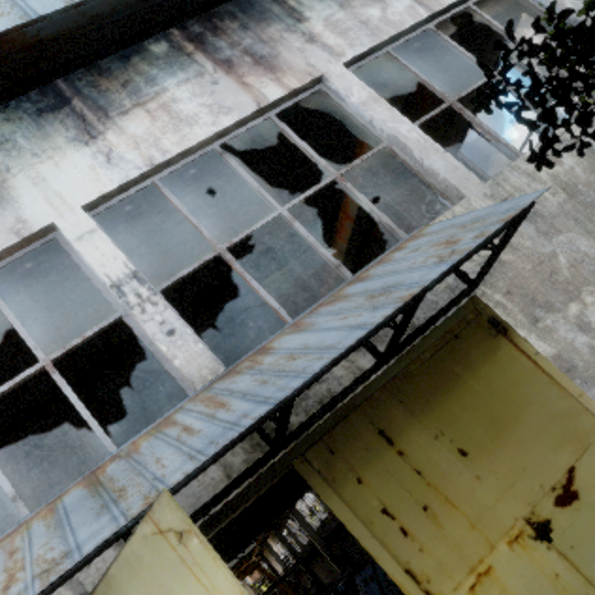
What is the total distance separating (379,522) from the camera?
17.6 ft

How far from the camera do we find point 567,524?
5.52 meters

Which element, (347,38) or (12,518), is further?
(12,518)

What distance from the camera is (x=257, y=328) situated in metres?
19.4

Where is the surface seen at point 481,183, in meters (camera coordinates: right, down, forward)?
(2.30, -1.40, 7.67)

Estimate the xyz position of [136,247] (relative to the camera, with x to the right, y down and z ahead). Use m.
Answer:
(-3.14, -0.94, 11.85)

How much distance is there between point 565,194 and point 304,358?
4761 millimetres

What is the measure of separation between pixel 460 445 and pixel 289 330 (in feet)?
6.66

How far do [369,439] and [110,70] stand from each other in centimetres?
579

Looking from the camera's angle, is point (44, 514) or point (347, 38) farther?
point (347, 38)

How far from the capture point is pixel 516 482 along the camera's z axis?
568 cm

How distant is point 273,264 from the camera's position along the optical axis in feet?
54.9

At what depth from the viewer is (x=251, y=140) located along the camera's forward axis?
11.9 metres

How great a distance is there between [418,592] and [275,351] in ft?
8.09

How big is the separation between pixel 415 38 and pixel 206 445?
7.52 meters

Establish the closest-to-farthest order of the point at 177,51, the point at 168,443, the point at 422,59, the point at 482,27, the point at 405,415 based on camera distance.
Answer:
the point at 168,443
the point at 405,415
the point at 177,51
the point at 482,27
the point at 422,59

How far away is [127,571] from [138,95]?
617 centimetres

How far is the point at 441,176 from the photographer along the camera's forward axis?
7.69 m

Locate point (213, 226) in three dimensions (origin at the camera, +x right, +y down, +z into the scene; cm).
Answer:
(-182, -149, 1324)

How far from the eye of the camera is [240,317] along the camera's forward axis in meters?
17.8

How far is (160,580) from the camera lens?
10.7ft

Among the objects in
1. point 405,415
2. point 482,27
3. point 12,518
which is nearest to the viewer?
point 405,415

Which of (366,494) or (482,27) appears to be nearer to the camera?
(366,494)
